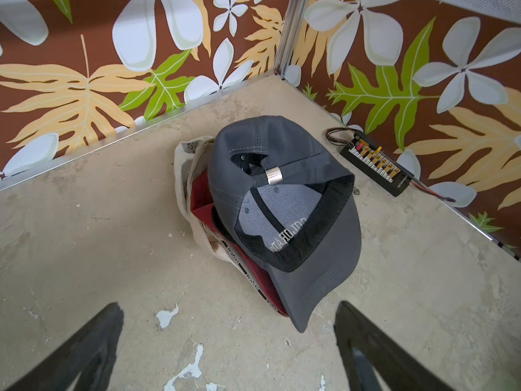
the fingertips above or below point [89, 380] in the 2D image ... above
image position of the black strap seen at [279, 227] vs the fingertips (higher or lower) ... higher
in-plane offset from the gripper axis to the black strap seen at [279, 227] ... right: 7cm, then down: 10cm
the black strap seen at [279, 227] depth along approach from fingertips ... 20cm
